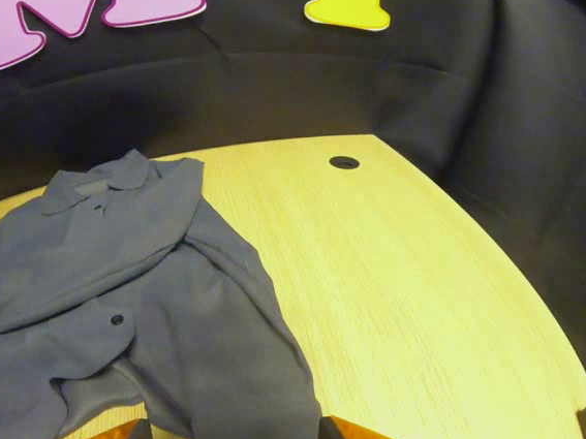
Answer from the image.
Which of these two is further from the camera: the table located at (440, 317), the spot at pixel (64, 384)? the table located at (440, 317)
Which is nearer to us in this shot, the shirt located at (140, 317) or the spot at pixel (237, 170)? the shirt located at (140, 317)
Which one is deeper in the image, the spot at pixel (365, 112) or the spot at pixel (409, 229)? the spot at pixel (365, 112)
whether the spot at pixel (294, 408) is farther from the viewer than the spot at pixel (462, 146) nope
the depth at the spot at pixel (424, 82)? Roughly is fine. 63 centimetres
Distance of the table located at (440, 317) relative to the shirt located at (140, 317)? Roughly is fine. 30 centimetres
